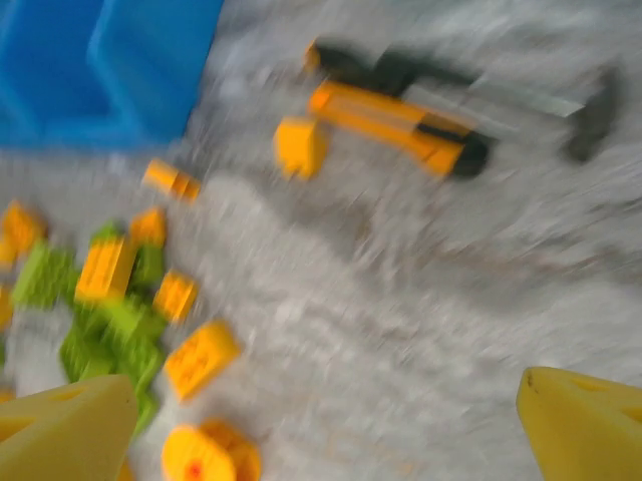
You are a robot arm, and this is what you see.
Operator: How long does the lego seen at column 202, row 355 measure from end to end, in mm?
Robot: Roughly 59 millimeters
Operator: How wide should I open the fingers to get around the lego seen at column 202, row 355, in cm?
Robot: Roughly 3.5 centimeters
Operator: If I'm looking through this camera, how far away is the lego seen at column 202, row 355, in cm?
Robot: Roughly 29.0 centimeters
